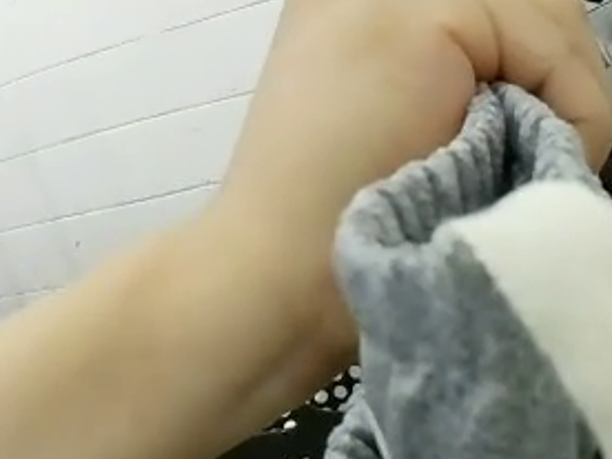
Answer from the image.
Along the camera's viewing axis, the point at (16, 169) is 2.02 metres out.
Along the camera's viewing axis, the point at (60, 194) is 2.00 metres out.
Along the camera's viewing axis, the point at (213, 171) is 1.86 metres out.
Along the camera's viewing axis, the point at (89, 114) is 1.91 metres out.
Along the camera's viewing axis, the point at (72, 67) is 1.89 metres out.
